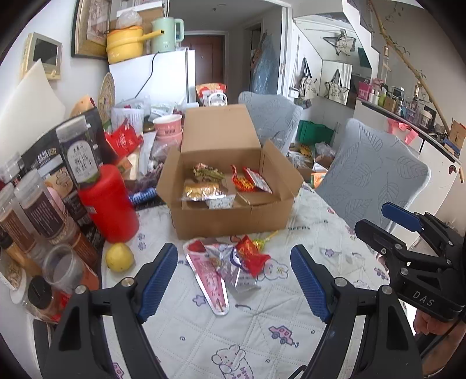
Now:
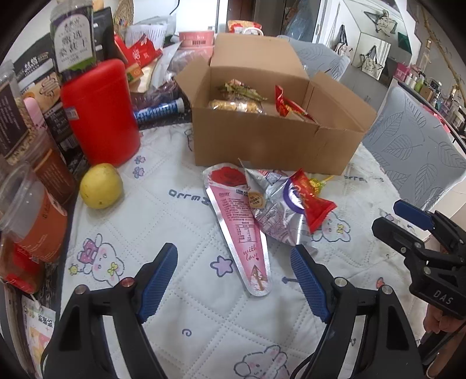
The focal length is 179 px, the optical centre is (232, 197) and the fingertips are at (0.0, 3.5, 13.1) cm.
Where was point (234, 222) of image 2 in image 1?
[204, 274]
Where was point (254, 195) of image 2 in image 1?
[213, 259]
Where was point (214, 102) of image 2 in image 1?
[186, 188]
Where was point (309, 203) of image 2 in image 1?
[250, 258]
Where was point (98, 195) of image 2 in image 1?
[119, 264]
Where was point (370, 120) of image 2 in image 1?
[298, 186]
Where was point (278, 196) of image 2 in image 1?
[227, 258]
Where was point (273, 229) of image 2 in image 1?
[227, 277]
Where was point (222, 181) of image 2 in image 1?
[196, 250]
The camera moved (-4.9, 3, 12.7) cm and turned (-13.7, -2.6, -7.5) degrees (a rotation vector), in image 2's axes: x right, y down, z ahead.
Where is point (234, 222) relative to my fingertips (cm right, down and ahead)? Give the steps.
Same point in image 1: (204, 274)
Lens distortion: too large to triangulate
Depth by eye ≈ 17.8 cm
Right of the camera = (x - centre x) * depth / focal length = (234 - 232) * 17.8 / 179 = 0.2 cm
Down from the camera = (y - centre y) * depth / focal length = (222 - 197) * 17.8 / 179 = 2.5 cm
Offset = (right, down, depth) - fingertips = (0.2, 2.5, 17.8) - (0.0, 3.5, 13.1) = (0.2, -1.0, 4.7) cm
Between the fingers? no
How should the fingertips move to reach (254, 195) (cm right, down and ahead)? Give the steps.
Same point in image 1: (213, 259)
Lens distortion: small
Without the rotation = (213, 259) rotated by (13.7, 2.6, 7.5) degrees = (217, 212)
Parallax in x = 217 - 254 = -37 px
Pixels from centre = 217 - 232 = -15 px
Depth = (focal length * move right - pixels from centre * move ahead) / parallax = (179 * (-4.9) - (-15) * 12.7) / (-37) = (-877.1 - (-190.5)) / (-37) = -686.6 / (-37) = 18.6 cm
Right of the camera = (x - centre x) * depth / focal length = (254 - 232) * 18.6 / 179 = 2.3 cm
Down from the camera = (y - centre y) * depth / focal length = (195 - 197) * 18.6 / 179 = -0.2 cm
Offset = (right, down, depth) - fingertips = (2.3, -0.2, 18.6) - (0.0, 3.5, 13.1) = (2.3, -3.7, 5.5) cm
Between the fingers? no
